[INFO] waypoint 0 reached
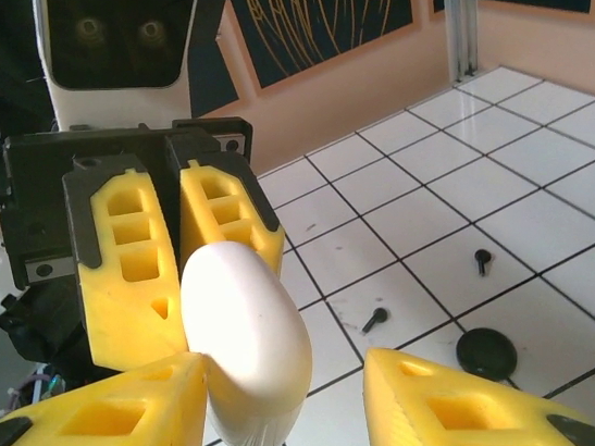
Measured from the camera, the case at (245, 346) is 8.8cm away.
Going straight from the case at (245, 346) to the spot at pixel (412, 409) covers 3.5cm.
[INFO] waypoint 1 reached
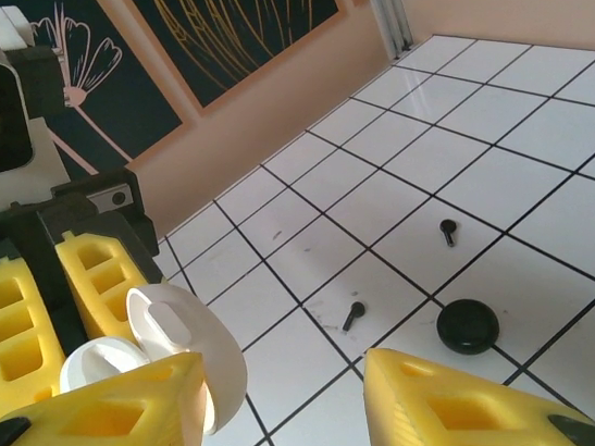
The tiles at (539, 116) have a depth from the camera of 52.7cm.
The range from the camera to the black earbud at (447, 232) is 45.6cm.
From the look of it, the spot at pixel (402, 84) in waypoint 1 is 71.5cm from the camera.
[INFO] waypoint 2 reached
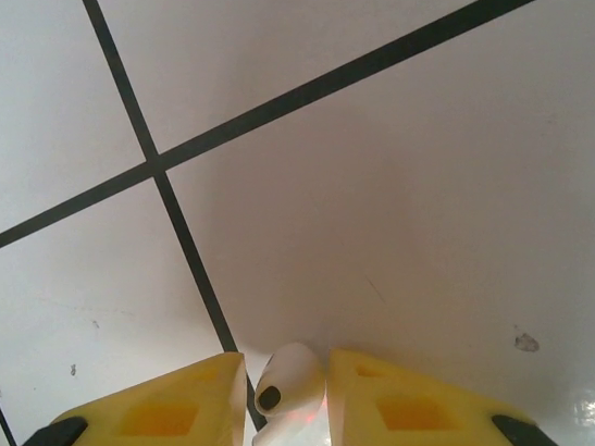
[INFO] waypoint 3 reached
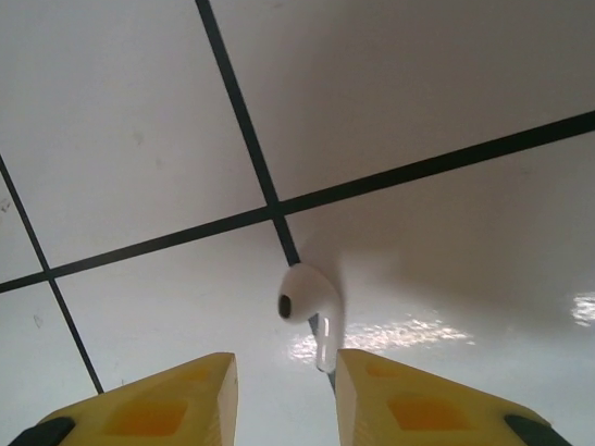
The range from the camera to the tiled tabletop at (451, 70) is 9.4cm.
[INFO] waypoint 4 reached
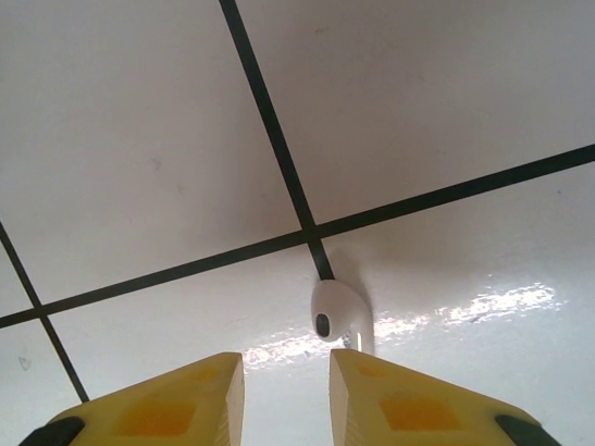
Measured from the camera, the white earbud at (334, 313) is 12.2cm away.
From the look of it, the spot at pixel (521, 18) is 9.4cm from the camera.
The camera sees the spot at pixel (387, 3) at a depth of 9.8cm.
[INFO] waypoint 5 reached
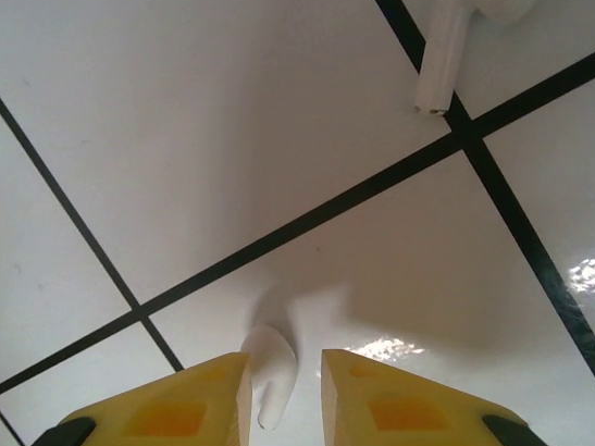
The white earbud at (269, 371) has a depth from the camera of 11.0cm.
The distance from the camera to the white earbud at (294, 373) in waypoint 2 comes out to 9.2cm.
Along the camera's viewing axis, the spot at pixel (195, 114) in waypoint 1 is 72.2cm out.
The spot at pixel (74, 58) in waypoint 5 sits 10.4cm from the camera.
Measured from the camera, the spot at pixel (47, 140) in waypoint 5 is 11.5cm away.
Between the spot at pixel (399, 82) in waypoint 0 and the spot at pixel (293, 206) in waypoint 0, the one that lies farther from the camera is the spot at pixel (399, 82) in waypoint 0.
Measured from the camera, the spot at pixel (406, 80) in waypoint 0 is 83.8cm away.
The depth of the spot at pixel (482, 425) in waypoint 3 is 6.2cm.
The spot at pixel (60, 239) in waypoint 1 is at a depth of 14.2cm.
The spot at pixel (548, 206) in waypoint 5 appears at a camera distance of 8.3cm.
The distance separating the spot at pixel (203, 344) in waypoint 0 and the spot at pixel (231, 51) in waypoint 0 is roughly 67.4cm.
